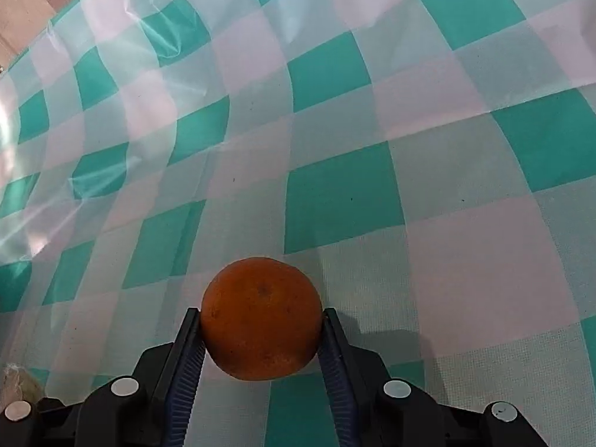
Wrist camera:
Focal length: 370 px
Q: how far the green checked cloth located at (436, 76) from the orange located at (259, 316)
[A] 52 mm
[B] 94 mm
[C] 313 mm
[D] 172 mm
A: [D]
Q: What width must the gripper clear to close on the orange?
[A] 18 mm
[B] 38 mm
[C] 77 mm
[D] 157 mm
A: [B]
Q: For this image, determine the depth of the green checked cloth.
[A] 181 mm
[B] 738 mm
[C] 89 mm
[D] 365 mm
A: [A]
